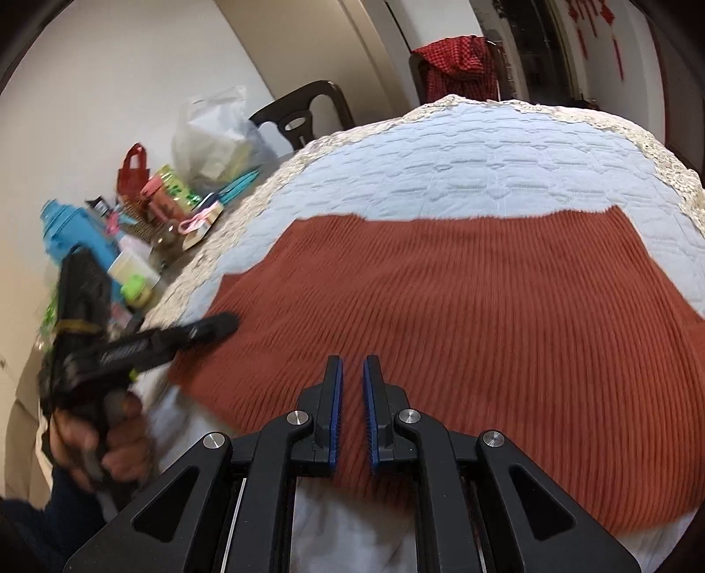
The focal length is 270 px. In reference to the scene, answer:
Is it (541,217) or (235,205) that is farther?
(235,205)

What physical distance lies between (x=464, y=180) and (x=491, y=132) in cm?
14.9

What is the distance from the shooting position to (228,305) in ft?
0.712

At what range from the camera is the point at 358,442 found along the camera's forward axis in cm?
9.9

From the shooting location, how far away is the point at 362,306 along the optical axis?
15.8 cm

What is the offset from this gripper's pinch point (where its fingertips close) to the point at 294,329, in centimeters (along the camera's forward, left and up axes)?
(3.8, 3.5, 1.6)

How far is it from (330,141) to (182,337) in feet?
1.900

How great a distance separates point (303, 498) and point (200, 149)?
37.10 inches

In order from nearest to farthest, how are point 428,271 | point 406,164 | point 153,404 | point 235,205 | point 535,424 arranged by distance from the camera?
point 535,424 < point 428,271 < point 153,404 < point 406,164 < point 235,205

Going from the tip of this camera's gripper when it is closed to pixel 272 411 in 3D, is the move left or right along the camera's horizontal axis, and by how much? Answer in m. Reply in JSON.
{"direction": "left", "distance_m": 0.041}

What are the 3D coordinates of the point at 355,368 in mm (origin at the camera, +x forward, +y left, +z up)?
(130, -3, -35)

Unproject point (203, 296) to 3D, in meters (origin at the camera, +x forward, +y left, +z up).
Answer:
(0.298, 0.179, 0.000)

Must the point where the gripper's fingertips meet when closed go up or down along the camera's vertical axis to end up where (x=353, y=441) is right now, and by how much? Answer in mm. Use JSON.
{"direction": "down", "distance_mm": 23}

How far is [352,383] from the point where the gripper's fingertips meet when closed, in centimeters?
0.7

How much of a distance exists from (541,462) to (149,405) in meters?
0.317

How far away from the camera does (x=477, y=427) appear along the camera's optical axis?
3.62 inches

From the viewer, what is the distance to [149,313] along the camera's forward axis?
378mm

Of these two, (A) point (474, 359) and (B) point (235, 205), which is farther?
(B) point (235, 205)

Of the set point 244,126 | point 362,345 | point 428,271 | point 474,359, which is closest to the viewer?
point 474,359

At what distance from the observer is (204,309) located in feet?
0.907

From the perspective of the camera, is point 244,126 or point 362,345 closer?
point 362,345

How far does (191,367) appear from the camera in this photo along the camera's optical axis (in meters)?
0.183

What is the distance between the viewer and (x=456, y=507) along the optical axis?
0.139 ft

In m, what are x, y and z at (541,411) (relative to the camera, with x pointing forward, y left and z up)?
(0.083, -0.078, -0.047)

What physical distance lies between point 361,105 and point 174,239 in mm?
926

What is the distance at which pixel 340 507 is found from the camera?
0.103 metres
